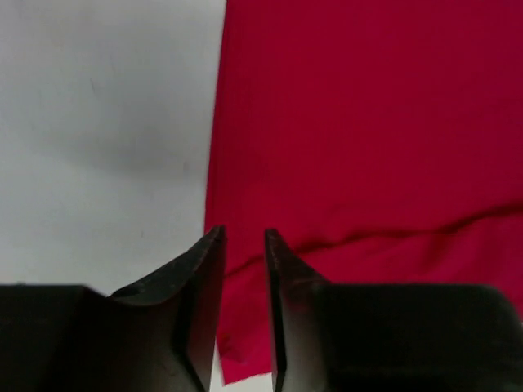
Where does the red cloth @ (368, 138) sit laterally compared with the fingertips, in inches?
About 2.7 inches to the right.
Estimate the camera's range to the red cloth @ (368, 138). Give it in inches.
The red cloth @ (368, 138) sits about 7.1 inches away.
